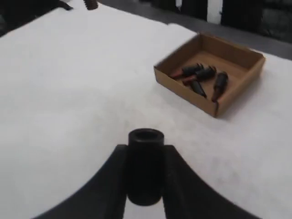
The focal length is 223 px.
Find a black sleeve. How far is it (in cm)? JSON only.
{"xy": [145, 171], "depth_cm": 10.5}
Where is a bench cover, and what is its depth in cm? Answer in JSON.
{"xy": [69, 101], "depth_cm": 46.4}
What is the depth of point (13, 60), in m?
0.594
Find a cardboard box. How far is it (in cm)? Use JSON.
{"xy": [184, 92], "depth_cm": 41.6}
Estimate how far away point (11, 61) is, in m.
0.589
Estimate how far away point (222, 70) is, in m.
0.471
